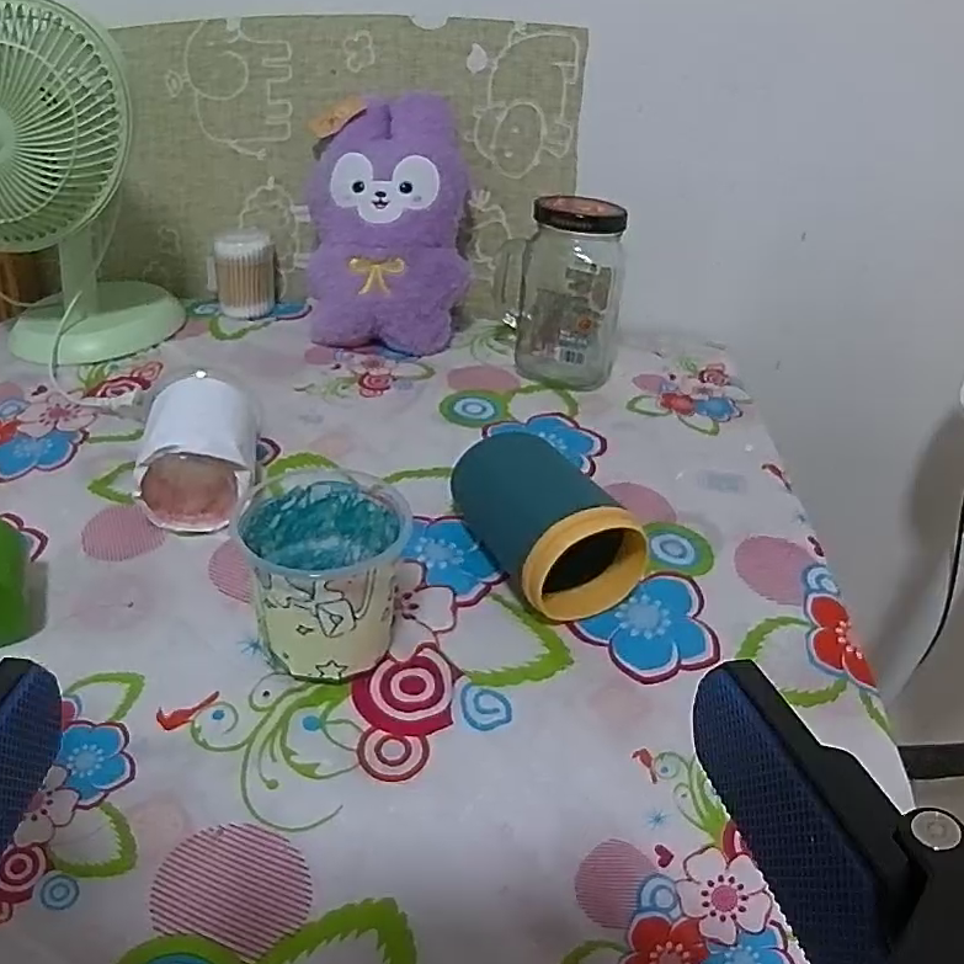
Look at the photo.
Input: Which of these is tinier in real life, the plastic cup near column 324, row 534 or the purple plush?
Output: plastic cup
Input: The plastic cup: which way does the green fan have to move to get there, right or left?
Output: right
Input: In camera-relative terms, what left/right, up/down and forward/back movement carries the plastic cup near column 324, row 534 to the position of the purple plush near column 385, row 190? Give it in cm. Round it.
Output: right 3; up 26; forward 25
Input: In the image, does the green fan appear up or down from the plastic cup?
Output: up
